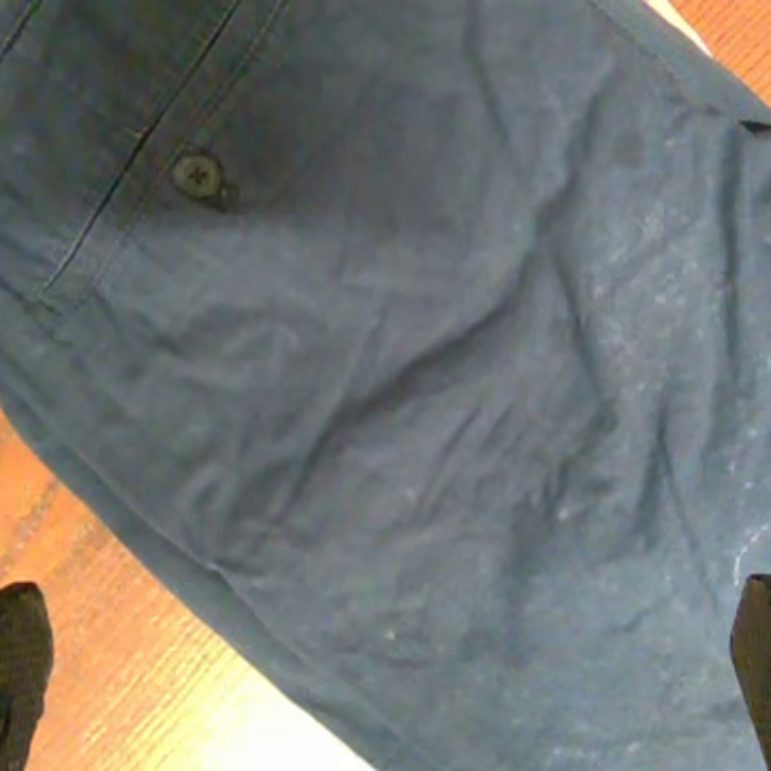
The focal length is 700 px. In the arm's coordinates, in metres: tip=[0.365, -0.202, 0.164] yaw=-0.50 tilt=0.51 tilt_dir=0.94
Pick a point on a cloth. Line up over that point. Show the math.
Cloth: at (489, 350)
Where the gripper would land: (356, 513)
Error right in the picture: about 0.047 m
Error up in the picture: about 0.058 m
Picture right, in the arm's axes = (cos(yaw), sin(yaw)) = (cos(-0.50), sin(-0.50)) = (0.878, -0.479)
Picture up, in the arm's axes = (-sin(yaw), cos(yaw)) = (0.479, 0.878)
Move = error right * picture right + error up * picture up = 0.047 * (0.878, -0.479) + 0.058 * (0.479, 0.878) = (0.069, 0.028) m
New position = tip + move = (0.365, -0.202) + (0.069, 0.028) = (0.434, -0.174) m
Distance to move = sqrt(0.069^2 + 0.028^2) = 0.074 m
Lined up before the move (within 0.02 m)? 0.074 >= 0.02, so no
